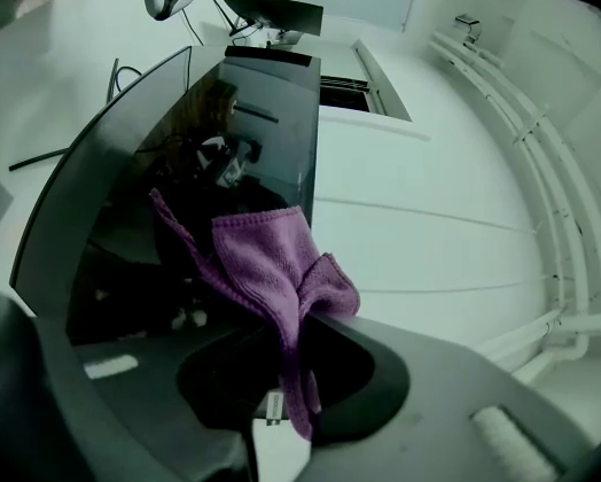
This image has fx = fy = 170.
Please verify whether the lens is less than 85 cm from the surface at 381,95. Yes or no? No
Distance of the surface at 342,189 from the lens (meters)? 0.63 m
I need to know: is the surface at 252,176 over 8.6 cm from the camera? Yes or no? Yes
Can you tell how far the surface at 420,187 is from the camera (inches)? 26 in
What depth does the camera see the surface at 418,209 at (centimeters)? 62 cm
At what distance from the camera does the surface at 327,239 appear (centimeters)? 57 cm
